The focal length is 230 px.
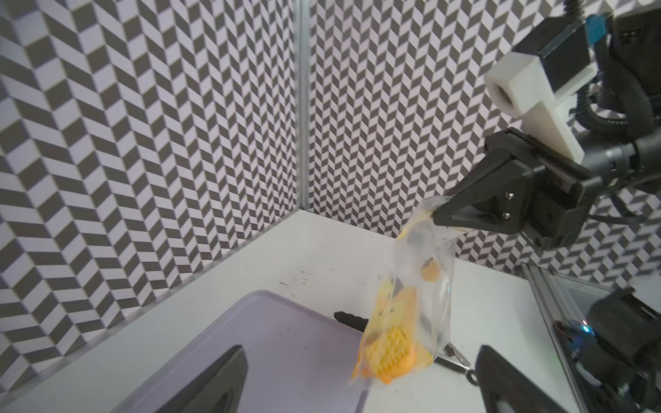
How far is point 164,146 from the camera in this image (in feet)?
1.302

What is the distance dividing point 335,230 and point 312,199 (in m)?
0.179

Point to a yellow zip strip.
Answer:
(407, 226)

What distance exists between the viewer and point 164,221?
43.1 centimetres

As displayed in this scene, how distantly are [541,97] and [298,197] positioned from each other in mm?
756

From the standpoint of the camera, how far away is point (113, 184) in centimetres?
35.0

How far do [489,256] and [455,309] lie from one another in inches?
11.55

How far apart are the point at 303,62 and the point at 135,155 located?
473 mm

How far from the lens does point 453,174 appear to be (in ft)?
2.081

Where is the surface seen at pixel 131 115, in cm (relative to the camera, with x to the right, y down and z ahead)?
(-32.6, -14.7, 34.7)

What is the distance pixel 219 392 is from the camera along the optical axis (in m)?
0.074

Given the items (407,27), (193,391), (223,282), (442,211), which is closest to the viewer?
(193,391)

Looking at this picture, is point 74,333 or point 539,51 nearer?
point 539,51

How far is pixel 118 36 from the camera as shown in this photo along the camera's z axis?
1.022 feet

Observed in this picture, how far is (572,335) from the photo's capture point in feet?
1.423

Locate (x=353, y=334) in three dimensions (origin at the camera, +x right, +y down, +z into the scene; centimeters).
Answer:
(1.0, 18.9, 40.6)

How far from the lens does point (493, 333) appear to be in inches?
17.33

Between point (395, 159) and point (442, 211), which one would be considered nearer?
point (442, 211)
